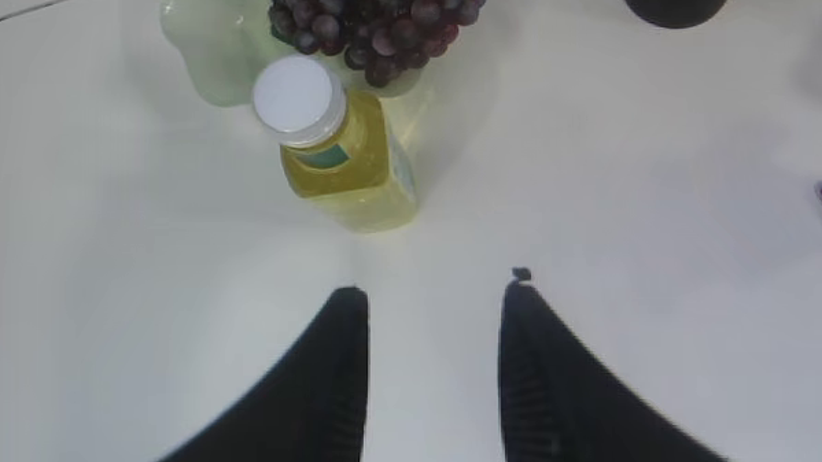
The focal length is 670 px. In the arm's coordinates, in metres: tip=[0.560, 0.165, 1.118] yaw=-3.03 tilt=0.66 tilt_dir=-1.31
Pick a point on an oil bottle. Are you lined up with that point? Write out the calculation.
Oil bottle: pixel (341, 150)
Spot straight below the gripper: (486, 353)
Error right in the image ≈ -0.067 m
Error up in the image ≈ 0.099 m
Image right, in the arm's axes = (cos(yaw), sin(yaw)) = (cos(-3.03), sin(-3.03)) = (-0.994, -0.111)
Image up, in the arm's axes = (-sin(yaw), cos(yaw)) = (0.111, -0.994)
Move = error right × image right + error up × image up = -0.067 × (-0.994, -0.111) + 0.099 × (0.111, -0.994) = (0.078, -0.091) m
Goal = tip + move = (0.560, 0.165) + (0.078, -0.091) = (0.638, 0.074) m
Distance to move = √(0.078² + (-0.091)²) = 0.120 m
Lined up (within 0.02 m)? 0.120 ≥ 0.02, so no
